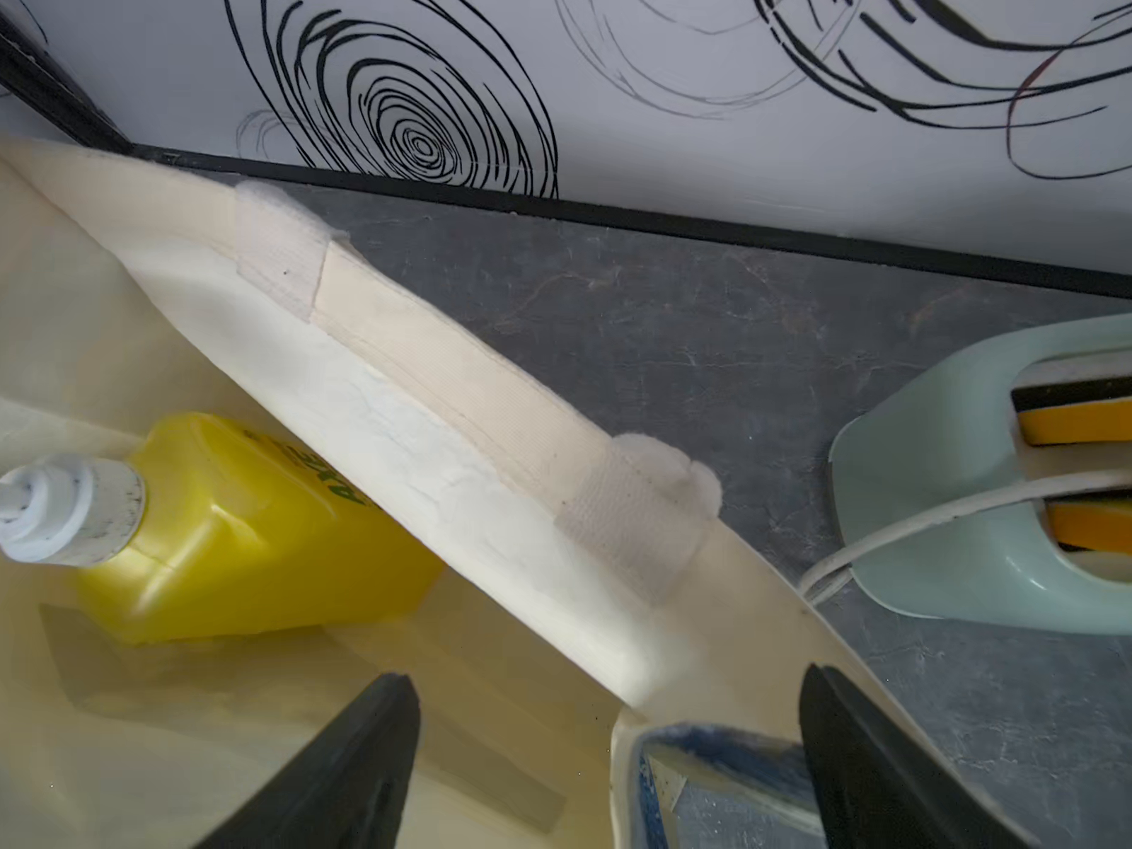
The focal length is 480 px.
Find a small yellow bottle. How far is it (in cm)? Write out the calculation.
Pixel: (217, 535)
Opposite edges: (201, 414), (220, 634)
Span in the image = √((220 - 201)² + (634 - 414)²) = 221 px
Physical span ≈ 9.1 cm
Distance from the camera = focal length × physical span / span in the image = 480 × 9.1 / 221 = 19.8 cm
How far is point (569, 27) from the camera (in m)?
0.351
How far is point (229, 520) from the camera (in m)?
0.188
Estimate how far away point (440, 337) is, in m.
0.145
